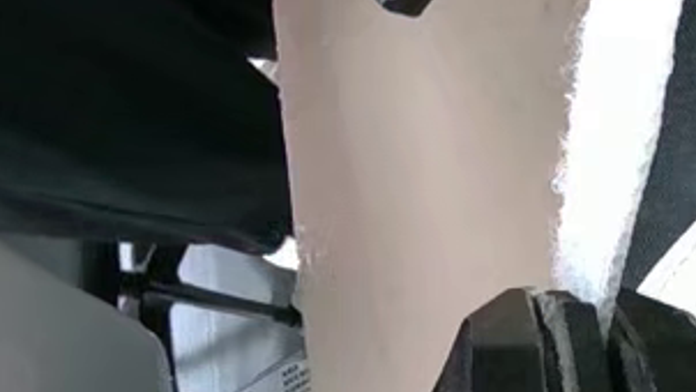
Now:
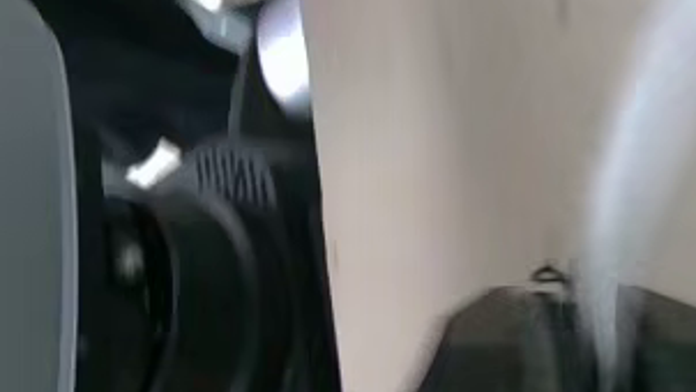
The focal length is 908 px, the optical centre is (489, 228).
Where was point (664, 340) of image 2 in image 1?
on the gripper
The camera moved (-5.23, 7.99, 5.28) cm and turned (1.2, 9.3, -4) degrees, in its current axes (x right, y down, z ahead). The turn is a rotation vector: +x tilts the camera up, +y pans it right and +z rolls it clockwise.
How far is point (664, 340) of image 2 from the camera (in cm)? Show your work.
Same point in image 1: it moves with the camera, so can't triangulate
Estimated depth ≈ 7.7 cm
